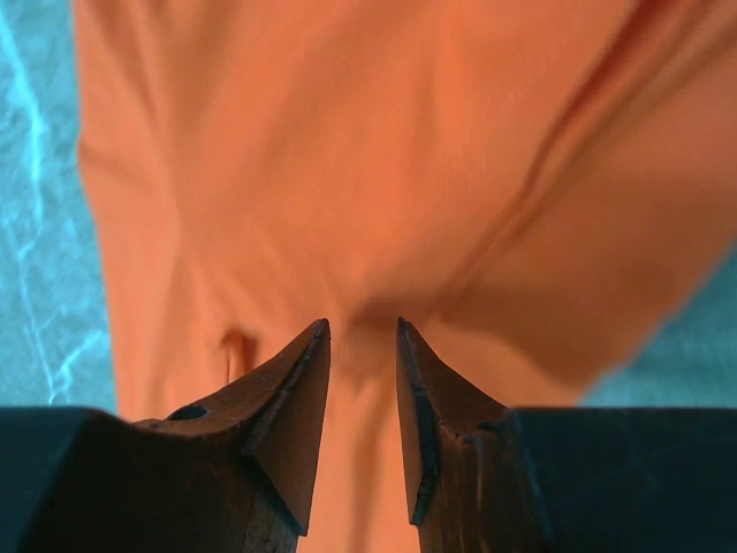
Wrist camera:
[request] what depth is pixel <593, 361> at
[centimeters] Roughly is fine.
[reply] 14 cm
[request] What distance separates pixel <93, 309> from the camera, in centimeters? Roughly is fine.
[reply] 28 cm
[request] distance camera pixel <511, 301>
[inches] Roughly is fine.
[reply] 6 in
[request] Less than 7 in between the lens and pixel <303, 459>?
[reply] Yes
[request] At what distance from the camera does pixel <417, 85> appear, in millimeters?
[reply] 130 mm
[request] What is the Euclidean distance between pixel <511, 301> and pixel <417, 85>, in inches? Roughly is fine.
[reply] 3 in
